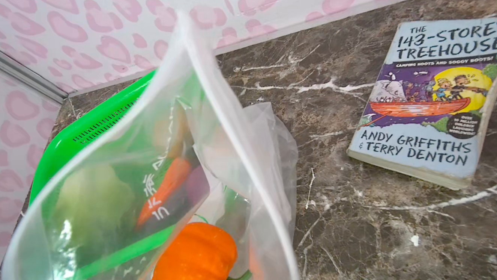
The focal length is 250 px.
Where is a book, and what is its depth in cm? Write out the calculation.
Location: (420, 133)
Edges: (407, 174), (455, 20)
Span in the image = sqrt((455 - 407)**2 + (174 - 20)**2) = 161 px
Physical span ~ 20.1 cm
Distance from the camera = focal length * physical span / span in the image = 250 * 20.1 / 161 = 31.2 cm
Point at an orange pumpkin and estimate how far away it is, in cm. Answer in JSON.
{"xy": [192, 269], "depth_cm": 17.7}
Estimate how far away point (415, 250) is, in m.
0.281
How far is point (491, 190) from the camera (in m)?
0.273
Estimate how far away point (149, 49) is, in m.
0.570
